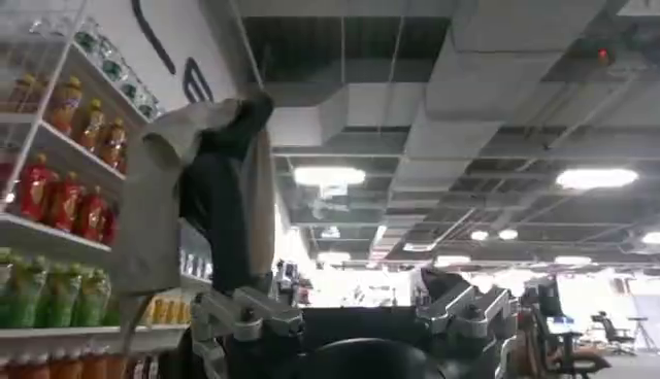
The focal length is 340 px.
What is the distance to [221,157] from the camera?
42.0 cm

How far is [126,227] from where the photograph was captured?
0.362 metres

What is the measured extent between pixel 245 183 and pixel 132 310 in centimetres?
20.8

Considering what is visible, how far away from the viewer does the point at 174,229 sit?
15.33 inches

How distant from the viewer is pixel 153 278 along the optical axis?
14.10 inches

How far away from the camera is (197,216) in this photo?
0.436 meters

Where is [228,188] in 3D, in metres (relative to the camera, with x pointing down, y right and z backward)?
(-0.008, -0.122, -0.394)

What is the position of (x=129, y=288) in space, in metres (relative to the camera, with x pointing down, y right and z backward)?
(0.096, -0.212, -0.351)

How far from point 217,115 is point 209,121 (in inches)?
0.56

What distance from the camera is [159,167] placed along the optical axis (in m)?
0.387

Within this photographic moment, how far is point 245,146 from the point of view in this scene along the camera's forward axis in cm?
46.6

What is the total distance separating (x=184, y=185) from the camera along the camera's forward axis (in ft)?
1.361

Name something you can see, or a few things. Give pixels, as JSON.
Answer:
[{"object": "ceiling", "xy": [464, 124]}]
